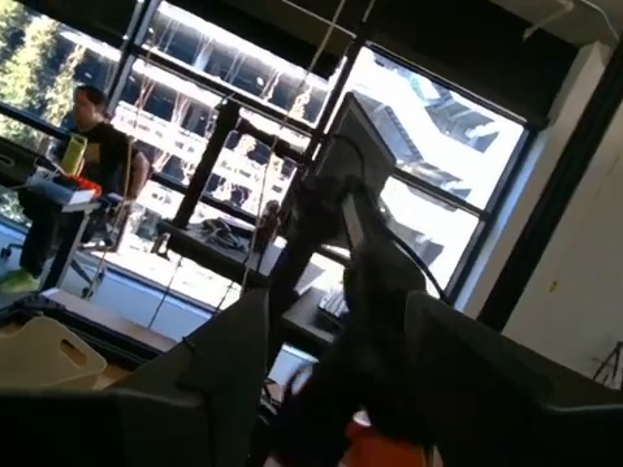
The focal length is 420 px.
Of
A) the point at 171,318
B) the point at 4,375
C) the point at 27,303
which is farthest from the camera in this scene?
the point at 171,318

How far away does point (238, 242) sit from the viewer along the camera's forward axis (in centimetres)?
137.7

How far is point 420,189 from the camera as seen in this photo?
362.2cm

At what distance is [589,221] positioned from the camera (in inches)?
123.22

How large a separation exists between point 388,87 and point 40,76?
2730mm

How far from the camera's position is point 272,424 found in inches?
15.32

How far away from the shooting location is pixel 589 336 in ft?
10.495

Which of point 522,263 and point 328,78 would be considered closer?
point 522,263

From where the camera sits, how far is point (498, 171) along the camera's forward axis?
11.863 feet

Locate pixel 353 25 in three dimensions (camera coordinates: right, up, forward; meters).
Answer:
(0.312, 1.576, 3.194)

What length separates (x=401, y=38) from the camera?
10.617ft

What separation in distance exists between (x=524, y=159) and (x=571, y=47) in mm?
896

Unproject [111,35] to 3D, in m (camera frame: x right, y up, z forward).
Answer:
(-1.522, 1.501, 3.118)

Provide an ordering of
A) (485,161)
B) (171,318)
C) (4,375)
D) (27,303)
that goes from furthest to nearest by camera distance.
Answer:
1. (485,161)
2. (171,318)
3. (27,303)
4. (4,375)

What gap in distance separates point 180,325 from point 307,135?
1.744 meters

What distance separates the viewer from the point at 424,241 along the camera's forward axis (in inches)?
145.65

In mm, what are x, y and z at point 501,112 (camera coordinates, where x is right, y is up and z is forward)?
(1540, 983, 3465)

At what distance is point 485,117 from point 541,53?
0.595 meters

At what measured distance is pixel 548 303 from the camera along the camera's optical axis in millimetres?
3170

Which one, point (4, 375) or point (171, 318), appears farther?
point (171, 318)

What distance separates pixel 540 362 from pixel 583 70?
154.51 inches

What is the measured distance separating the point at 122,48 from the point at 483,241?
130.74 inches

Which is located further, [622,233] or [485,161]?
[485,161]
